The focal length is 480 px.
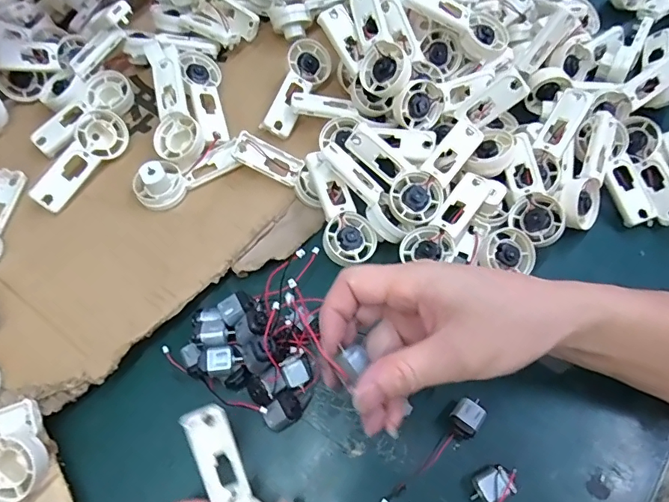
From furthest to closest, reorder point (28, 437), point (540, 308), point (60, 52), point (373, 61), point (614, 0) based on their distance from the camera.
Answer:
point (614, 0) → point (60, 52) → point (373, 61) → point (28, 437) → point (540, 308)

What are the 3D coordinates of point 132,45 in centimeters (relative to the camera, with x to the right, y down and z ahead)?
(-18.4, -18.8, 44.1)

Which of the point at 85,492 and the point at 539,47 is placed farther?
the point at 539,47

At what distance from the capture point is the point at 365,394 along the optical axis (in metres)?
0.24

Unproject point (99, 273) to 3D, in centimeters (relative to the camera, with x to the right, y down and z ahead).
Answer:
(-17.5, 1.6, 35.8)

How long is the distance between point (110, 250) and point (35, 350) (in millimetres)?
85

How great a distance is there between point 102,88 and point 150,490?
33.2cm

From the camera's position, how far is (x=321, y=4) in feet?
1.45

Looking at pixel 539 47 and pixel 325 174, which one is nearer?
pixel 325 174

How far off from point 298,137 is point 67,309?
22.5 centimetres

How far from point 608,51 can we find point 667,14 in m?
0.08

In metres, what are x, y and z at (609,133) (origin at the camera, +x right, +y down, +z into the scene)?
(0.217, -0.092, 0.381)

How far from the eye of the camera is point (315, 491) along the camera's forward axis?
31.8 centimetres

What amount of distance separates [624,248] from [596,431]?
0.487ft

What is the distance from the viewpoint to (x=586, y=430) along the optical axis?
33.2 cm

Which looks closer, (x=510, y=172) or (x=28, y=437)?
(x=28, y=437)

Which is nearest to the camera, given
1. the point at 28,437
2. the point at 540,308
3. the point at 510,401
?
the point at 540,308

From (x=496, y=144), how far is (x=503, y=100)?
0.03m

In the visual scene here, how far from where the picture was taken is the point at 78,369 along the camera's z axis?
1.068ft

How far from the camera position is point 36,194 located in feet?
1.22

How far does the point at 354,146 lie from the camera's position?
0.38 metres

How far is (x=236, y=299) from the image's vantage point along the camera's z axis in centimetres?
34.2

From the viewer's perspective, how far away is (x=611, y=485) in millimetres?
318
